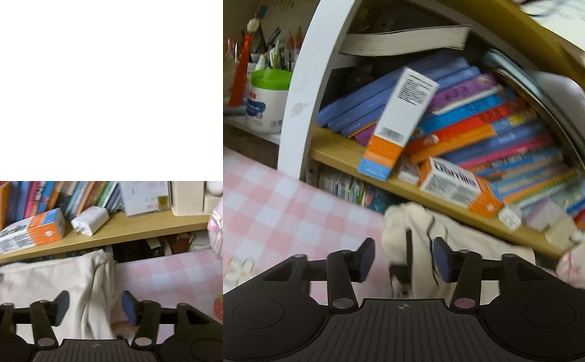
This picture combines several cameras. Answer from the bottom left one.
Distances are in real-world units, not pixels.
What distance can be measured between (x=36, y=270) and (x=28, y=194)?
0.15 m

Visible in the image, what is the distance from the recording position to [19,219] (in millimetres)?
289

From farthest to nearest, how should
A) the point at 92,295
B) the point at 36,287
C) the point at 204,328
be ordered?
the point at 36,287, the point at 92,295, the point at 204,328

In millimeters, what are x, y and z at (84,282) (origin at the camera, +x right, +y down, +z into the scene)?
(-31, 13, 188)

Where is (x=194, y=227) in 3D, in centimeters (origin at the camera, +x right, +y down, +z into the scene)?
(13.7, -6.9, 24.0)

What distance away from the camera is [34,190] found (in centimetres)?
24.8

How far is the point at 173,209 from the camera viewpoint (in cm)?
25.8

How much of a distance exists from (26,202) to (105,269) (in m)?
0.21

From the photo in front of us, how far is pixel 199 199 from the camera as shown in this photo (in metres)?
0.23

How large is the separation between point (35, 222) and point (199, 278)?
0.28 metres

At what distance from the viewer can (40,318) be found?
2.92 inches

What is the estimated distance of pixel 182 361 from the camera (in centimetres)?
4.8

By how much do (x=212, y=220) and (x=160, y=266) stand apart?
109 millimetres

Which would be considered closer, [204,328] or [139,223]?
[204,328]

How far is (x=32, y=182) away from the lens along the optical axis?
0.772 feet

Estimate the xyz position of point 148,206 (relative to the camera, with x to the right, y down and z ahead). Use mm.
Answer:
(66, -108, 261)

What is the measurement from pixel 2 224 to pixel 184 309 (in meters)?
0.36

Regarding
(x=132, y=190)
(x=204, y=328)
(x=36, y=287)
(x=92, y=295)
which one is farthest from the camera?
(x=132, y=190)

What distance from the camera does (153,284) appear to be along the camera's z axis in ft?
0.73

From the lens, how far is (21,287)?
0.21 meters

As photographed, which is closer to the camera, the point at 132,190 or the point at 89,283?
the point at 89,283

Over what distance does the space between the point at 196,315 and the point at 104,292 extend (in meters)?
0.12
